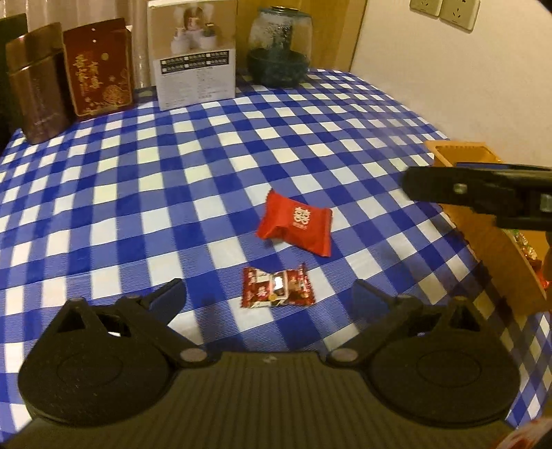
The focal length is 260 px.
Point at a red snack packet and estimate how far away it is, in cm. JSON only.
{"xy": [302, 225], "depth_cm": 21.1}
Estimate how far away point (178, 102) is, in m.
0.372
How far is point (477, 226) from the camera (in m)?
0.221
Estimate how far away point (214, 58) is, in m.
0.341
